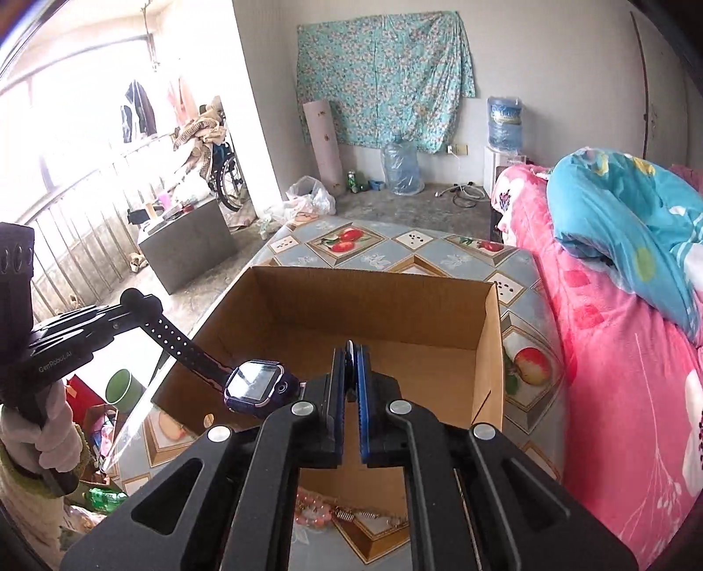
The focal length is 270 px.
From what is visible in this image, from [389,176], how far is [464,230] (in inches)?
30.74

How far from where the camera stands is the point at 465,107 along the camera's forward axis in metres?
1.485

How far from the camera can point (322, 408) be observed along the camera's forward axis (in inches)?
3.16

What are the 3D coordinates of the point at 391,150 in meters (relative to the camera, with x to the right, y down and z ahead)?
(0.310, -1.003, 1.739)

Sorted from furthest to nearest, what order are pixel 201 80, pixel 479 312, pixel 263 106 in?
pixel 201 80 > pixel 263 106 > pixel 479 312

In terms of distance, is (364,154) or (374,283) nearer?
(374,283)

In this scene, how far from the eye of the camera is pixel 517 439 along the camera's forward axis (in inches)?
8.25

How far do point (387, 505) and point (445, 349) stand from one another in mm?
201

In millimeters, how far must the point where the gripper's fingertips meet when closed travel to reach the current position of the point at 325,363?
222

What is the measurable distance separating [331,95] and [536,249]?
1956 mm

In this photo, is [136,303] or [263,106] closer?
[136,303]

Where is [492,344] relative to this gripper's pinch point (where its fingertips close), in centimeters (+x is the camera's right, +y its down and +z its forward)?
(12.4, 1.0, 7.9)

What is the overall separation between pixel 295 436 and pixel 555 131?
2.294m

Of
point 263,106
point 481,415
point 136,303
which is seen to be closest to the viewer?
point 136,303

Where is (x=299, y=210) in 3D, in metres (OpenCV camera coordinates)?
(-0.310, -0.512, 1.645)

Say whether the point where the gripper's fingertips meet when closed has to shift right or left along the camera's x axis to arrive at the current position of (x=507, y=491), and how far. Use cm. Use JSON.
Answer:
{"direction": "right", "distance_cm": 3.7}

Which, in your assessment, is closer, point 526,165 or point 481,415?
point 481,415

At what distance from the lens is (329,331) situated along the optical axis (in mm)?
378

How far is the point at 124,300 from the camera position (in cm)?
14.1

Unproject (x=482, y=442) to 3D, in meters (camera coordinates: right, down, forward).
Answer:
(0.037, 0.043, 0.060)

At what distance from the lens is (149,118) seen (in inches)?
51.94

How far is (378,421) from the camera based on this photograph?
0.076m

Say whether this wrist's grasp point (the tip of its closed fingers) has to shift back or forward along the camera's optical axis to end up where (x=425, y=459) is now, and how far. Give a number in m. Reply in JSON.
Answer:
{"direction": "back", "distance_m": 0.072}

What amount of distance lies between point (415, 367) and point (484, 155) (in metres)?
1.992

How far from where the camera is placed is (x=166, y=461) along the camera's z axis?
9.64 inches

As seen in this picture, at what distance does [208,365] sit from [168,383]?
0.128 metres

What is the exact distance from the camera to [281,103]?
159.0cm
